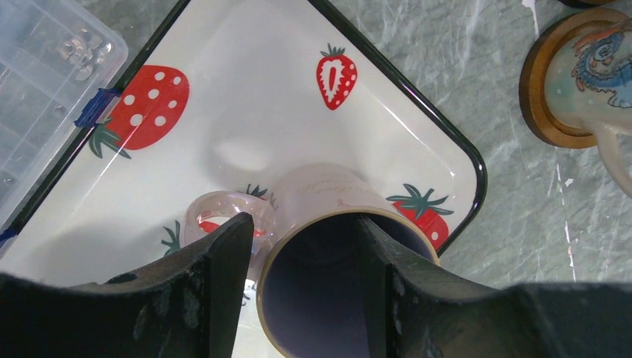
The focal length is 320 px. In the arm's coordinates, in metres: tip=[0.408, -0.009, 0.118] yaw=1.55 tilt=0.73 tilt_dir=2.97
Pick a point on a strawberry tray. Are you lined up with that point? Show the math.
Strawberry tray: pixel (264, 93)
Where the gripper would land if lowered straight down: (290, 184)
Offset right in the image ≈ -0.018 m
Offset up in the image ≈ 0.065 m
Image right, in the arm's axes = (cos(yaw), sin(yaw)) = (cos(1.55), sin(1.55)) = (0.021, 1.000)
Image up, in the arm's axes = (-sin(yaw), cos(yaw)) = (-1.000, 0.021)
Move = offset right × image right + offset up × image up = -0.018 × (0.021, 1.000) + 0.065 × (-1.000, 0.021) = (-0.065, -0.017) m
Goal = tip + move = (0.408, -0.009) + (-0.065, -0.017) = (0.343, -0.026) m
Distance to move = √((-0.065)² + (-0.017)²) = 0.067 m
Lined up (within 0.02 m)? 0.067 ≥ 0.02, so no
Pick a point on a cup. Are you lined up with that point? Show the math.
Cup: pixel (589, 72)
Where the gripper would land if lowered straight down: (290, 184)
Offset right in the image ≈ 0.201 m
Offset up in the image ≈ 0.080 m
Image right, in the arm's axes = (cos(yaw), sin(yaw)) = (cos(1.55), sin(1.55)) = (0.021, 1.000)
Image up, in the arm's axes = (-sin(yaw), cos(yaw)) = (-1.000, 0.021)
Move = offset right × image right + offset up × image up = 0.201 × (0.021, 1.000) + 0.080 × (-1.000, 0.021) = (-0.076, 0.203) m
Goal = tip + move = (0.408, -0.009) + (-0.076, 0.203) = (0.332, 0.194) m
Distance to move = √((-0.076)² + 0.203²) = 0.217 m
Lined up (within 0.02 m)? 0.217 ≥ 0.02, so no
